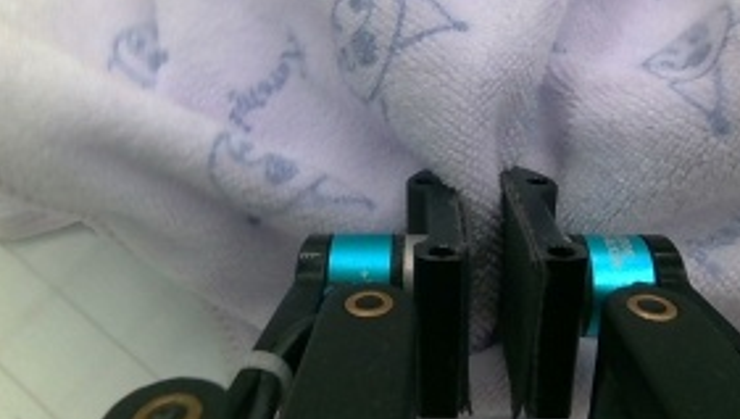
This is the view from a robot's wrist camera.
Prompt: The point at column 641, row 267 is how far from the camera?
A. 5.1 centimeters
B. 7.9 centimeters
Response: B.

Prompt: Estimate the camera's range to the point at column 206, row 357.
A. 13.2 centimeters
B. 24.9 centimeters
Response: A.

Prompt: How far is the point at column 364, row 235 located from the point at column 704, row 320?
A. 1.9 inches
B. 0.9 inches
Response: A.

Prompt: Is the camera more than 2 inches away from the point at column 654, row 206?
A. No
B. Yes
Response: B.

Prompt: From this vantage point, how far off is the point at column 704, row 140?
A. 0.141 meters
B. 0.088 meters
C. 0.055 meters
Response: B.

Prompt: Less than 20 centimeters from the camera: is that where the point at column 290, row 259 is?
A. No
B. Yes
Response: B.

